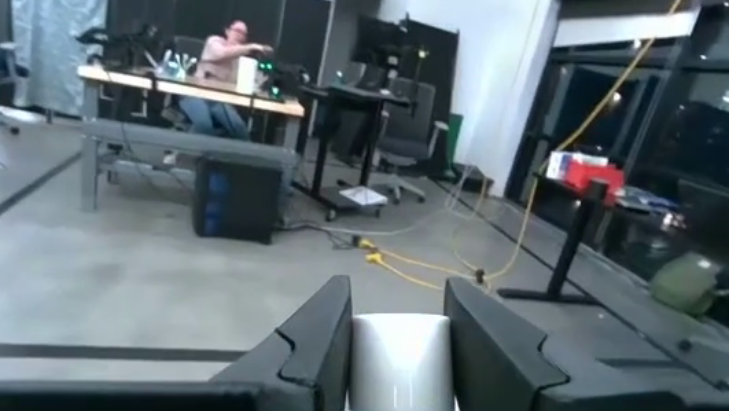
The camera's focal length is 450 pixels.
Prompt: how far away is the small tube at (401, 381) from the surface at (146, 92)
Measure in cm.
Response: ~283 centimeters

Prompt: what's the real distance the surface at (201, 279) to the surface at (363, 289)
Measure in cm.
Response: ~84 centimeters

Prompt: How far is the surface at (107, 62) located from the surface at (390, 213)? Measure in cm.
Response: ~230 centimeters

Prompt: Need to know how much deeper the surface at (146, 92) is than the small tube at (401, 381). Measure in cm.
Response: ~244 centimeters

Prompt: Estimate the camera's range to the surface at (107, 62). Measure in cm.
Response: ~257 centimeters

